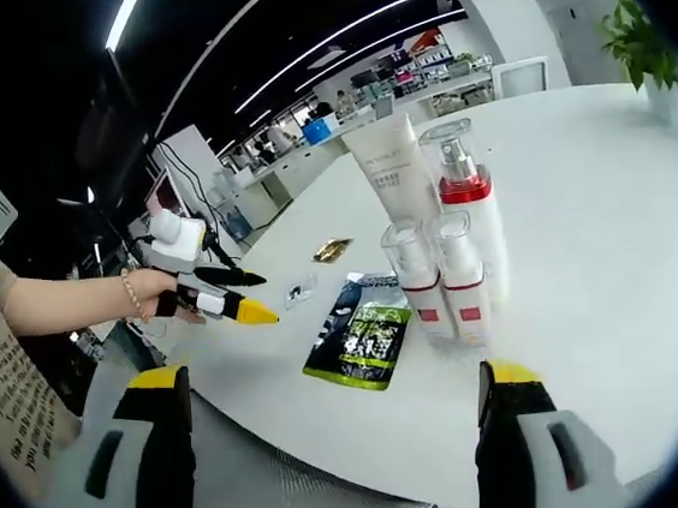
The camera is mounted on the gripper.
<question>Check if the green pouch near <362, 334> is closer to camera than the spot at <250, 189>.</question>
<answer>yep</answer>
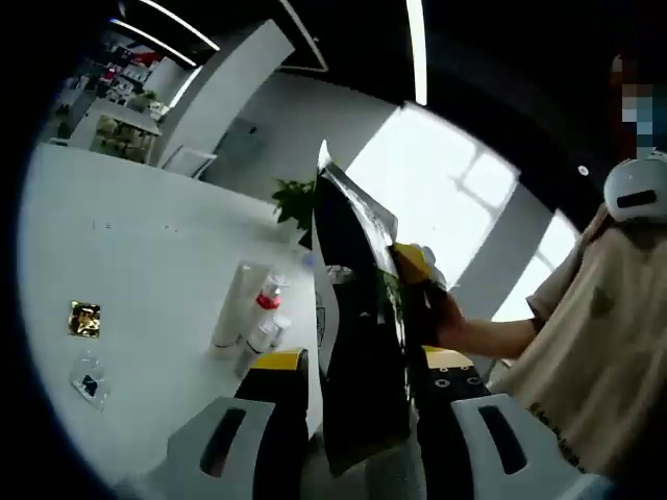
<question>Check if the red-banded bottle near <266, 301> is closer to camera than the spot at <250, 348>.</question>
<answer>nope</answer>
